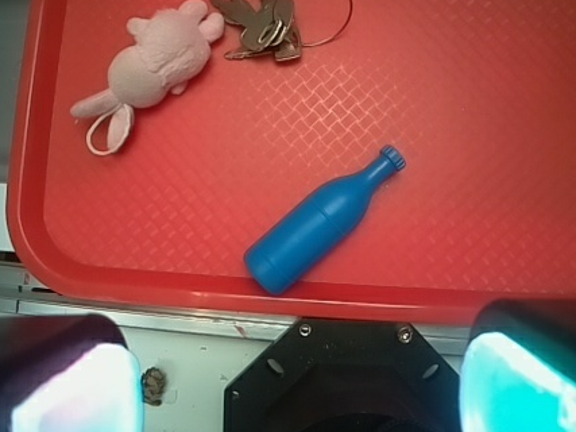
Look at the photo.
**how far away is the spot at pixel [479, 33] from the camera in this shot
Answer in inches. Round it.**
11 in

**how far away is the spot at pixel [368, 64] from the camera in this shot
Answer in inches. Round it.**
11 in

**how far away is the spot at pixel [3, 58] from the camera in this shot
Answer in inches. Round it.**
12 in

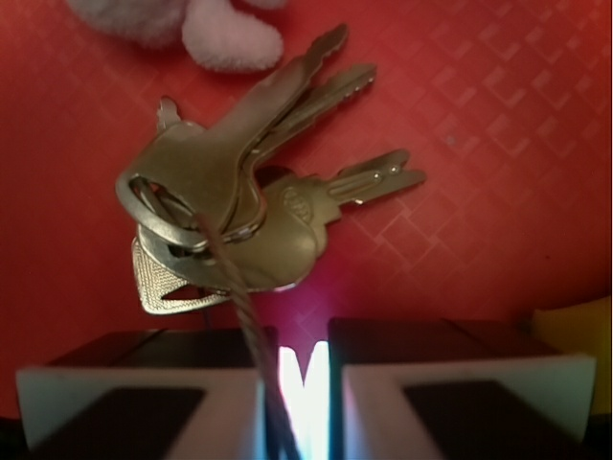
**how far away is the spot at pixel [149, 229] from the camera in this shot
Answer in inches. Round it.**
2 in

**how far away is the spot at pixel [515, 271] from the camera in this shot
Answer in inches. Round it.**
3 in

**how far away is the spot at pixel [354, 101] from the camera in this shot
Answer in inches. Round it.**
3 in

